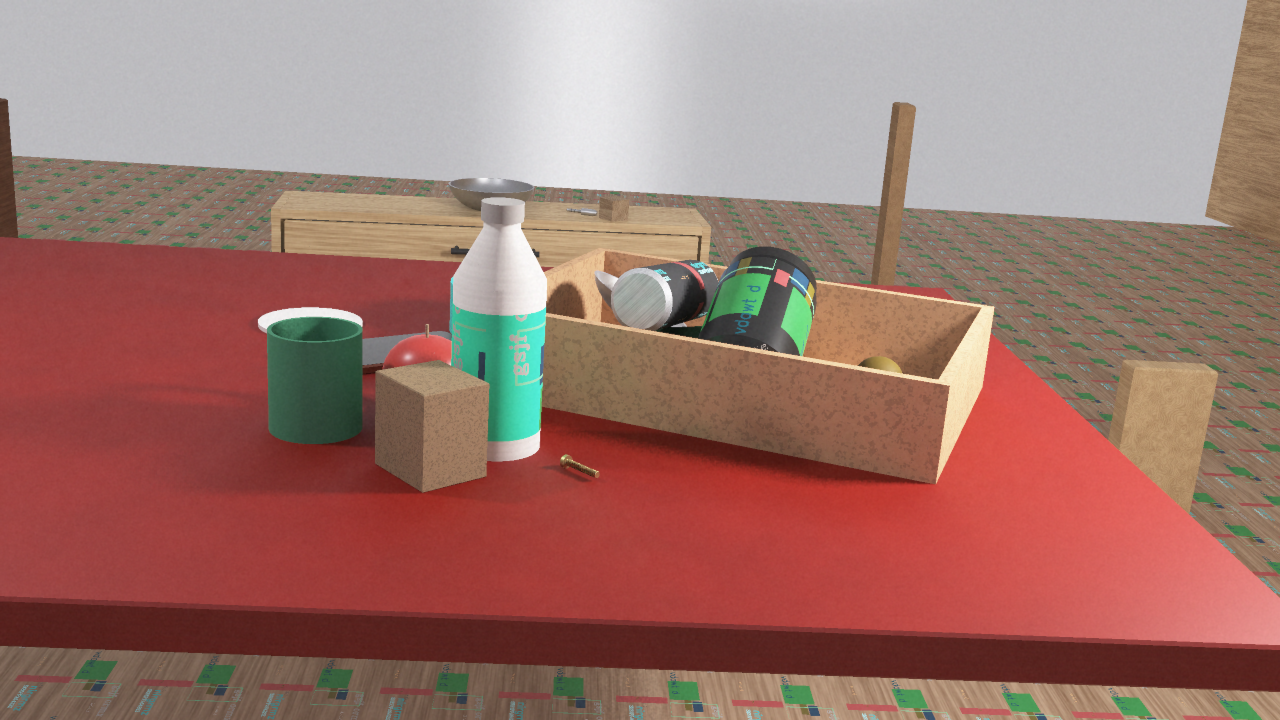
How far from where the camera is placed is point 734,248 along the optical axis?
4.613m

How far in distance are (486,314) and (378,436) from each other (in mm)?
112

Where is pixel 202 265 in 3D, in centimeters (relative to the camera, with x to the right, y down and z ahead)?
(-47.4, -10.2, 140.3)

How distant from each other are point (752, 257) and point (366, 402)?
33.0 centimetres

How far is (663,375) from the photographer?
3.249 feet

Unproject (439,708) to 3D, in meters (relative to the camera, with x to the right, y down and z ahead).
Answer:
(-0.263, 0.457, 1.698)

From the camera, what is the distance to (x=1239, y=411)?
10.382 ft

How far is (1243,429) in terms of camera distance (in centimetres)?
303.3

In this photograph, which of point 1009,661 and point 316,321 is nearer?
point 1009,661

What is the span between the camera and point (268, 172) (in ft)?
17.946

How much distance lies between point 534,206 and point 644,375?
5.099 ft

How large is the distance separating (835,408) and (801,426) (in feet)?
0.099

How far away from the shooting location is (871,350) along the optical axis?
1.185 m

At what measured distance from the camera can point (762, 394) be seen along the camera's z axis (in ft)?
3.164

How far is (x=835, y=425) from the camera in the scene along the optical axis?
94.9 cm

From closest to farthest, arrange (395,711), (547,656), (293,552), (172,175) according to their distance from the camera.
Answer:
(547,656)
(293,552)
(395,711)
(172,175)

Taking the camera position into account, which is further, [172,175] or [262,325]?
[172,175]
